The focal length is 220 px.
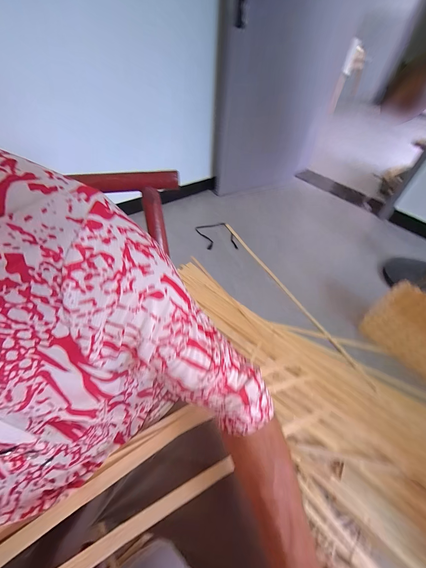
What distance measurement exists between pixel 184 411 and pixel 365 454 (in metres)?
0.633

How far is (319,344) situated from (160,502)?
0.795 meters

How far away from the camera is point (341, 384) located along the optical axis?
789mm

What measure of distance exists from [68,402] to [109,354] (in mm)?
61

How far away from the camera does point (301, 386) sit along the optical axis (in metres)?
0.769

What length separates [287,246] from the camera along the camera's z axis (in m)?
1.748

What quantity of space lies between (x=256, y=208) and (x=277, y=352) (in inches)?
49.32

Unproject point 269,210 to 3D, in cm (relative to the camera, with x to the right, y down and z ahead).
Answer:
(45.3, -59.2, 176.7)

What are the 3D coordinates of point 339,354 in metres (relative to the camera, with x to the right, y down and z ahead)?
(0.491, 0.269, 0.868)

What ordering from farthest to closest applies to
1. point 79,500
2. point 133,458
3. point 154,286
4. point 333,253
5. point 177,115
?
1. point 333,253
2. point 177,115
3. point 133,458
4. point 79,500
5. point 154,286

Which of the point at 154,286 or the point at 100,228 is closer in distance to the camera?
the point at 100,228

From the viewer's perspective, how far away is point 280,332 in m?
0.930

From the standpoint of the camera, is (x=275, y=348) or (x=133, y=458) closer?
(x=133, y=458)

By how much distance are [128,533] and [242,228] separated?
1.727 metres

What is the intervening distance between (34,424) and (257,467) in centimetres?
22.3

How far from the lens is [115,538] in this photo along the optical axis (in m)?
0.238

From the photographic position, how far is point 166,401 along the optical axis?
358mm

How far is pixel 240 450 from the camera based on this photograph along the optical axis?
26.2 cm

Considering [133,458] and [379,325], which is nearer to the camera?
[133,458]

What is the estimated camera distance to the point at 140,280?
0.163 m

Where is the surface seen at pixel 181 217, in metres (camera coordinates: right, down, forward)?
(-0.196, -0.421, 1.403)

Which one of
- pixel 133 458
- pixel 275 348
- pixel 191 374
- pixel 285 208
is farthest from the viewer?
pixel 285 208

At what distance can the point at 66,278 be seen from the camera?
13.2cm
